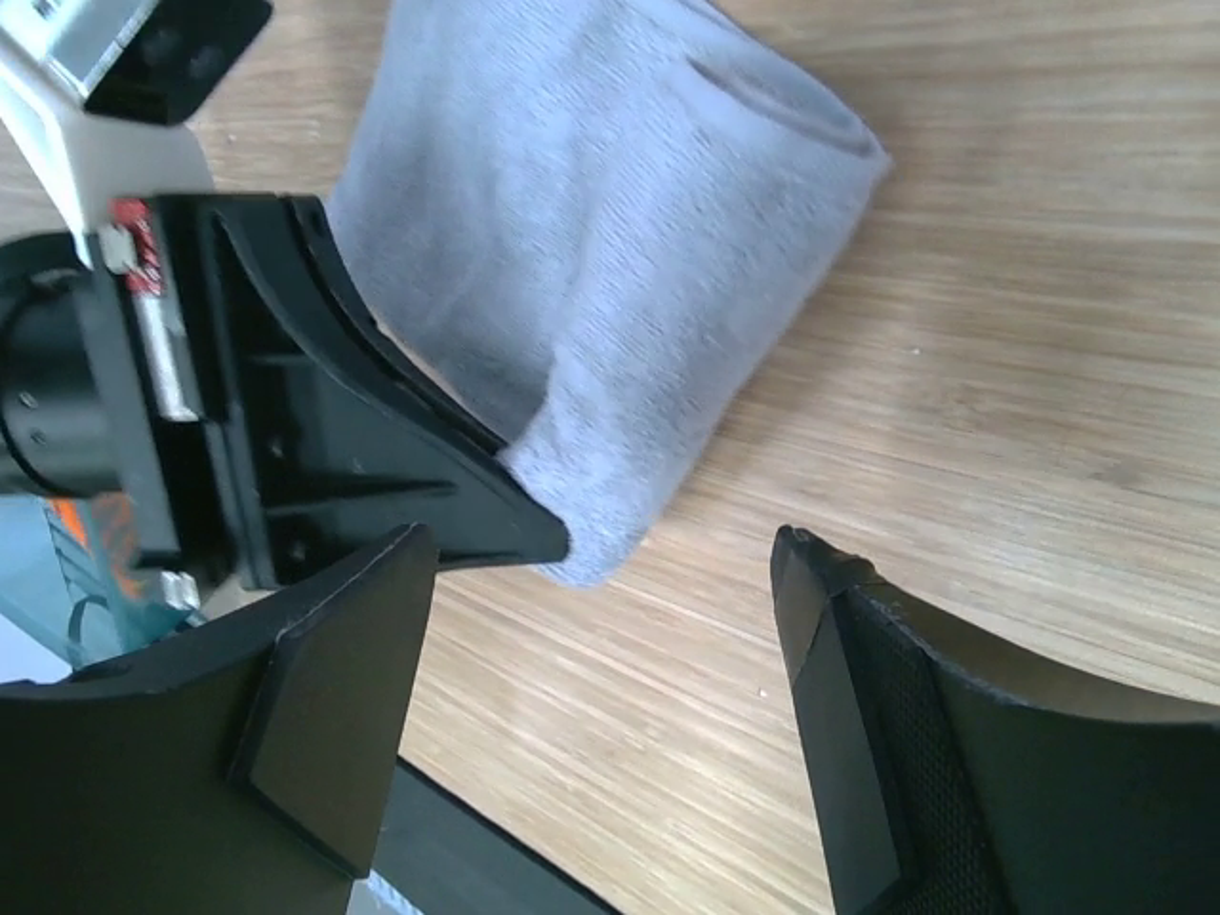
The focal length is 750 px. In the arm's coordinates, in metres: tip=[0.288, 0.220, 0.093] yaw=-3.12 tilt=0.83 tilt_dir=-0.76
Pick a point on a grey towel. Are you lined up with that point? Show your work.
Grey towel: pixel (502, 191)
Going straight down, the gripper lands at: (781, 448)
Offset right in the picture ~ -0.092 m
Offset up in the picture ~ 0.068 m
Picture right, in the arm's axes = (cos(yaw), sin(yaw)) = (cos(-3.12), sin(-3.12)) = (-1.000, -0.022)
Picture up, in the arm's axes = (-sin(yaw), cos(yaw)) = (0.022, -1.000)
Move = offset right * picture right + offset up * picture up = -0.092 * (-1.000, -0.022) + 0.068 * (0.022, -1.000) = (0.093, -0.066) m
New position = tip + move = (0.288, 0.220) + (0.093, -0.066) = (0.381, 0.154) m
Distance to move = sqrt(0.093**2 + (-0.066)**2) = 0.114 m
Lined up (within 0.02 m)? 0.114 >= 0.02, so no
